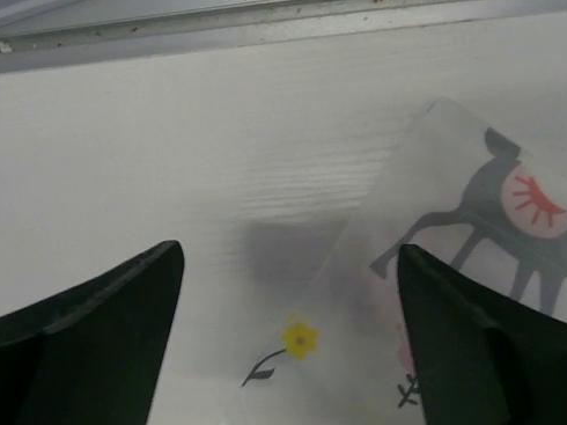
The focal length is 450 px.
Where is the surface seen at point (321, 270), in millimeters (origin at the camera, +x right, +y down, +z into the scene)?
(15, 22, 174)

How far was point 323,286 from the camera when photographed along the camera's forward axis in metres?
0.174

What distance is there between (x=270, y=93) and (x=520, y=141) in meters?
0.094

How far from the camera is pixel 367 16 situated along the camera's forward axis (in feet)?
0.558

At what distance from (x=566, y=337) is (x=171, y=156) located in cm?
15.8

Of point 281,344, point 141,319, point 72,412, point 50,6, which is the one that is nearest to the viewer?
point 72,412

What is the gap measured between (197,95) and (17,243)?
4.41 inches

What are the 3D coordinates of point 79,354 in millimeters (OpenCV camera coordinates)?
(-38, 26, 86)

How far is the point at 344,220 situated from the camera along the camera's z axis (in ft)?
0.560

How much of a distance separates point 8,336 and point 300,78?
13.2cm

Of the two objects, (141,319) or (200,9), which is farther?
(200,9)

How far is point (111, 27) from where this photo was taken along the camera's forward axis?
205 mm

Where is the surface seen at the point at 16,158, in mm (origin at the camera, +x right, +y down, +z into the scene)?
(-124, -25, 215)

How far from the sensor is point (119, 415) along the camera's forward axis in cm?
10.4

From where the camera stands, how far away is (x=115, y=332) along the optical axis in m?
0.101

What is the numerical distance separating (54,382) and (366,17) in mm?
155

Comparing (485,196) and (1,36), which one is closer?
(485,196)

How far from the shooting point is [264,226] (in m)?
0.180

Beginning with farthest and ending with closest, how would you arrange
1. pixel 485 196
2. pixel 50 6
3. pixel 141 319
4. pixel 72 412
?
pixel 50 6 → pixel 485 196 → pixel 141 319 → pixel 72 412

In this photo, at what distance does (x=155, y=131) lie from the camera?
0.193 meters

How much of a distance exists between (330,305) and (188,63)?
0.114 m

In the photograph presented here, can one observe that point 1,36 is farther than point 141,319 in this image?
Yes

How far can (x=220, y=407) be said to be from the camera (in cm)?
18.8
